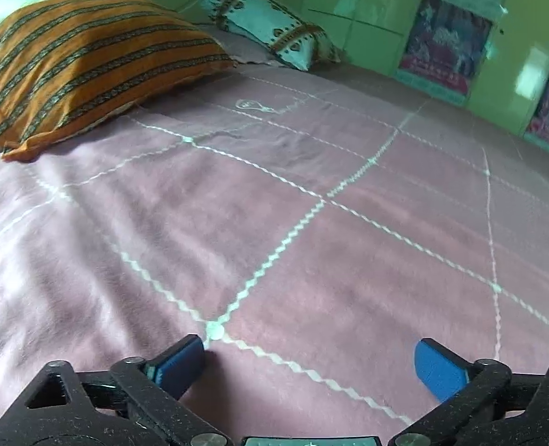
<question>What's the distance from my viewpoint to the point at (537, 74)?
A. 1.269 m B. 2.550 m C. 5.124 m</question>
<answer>A. 1.269 m</answer>
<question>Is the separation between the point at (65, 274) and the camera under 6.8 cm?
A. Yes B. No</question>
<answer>B. No</answer>
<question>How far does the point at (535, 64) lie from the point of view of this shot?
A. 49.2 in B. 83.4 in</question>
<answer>A. 49.2 in</answer>
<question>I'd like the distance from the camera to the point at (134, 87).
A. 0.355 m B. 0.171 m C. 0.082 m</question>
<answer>A. 0.355 m</answer>
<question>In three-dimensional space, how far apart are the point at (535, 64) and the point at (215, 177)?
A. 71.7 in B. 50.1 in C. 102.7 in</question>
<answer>A. 71.7 in</answer>
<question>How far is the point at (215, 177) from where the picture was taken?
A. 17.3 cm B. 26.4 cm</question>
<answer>B. 26.4 cm</answer>
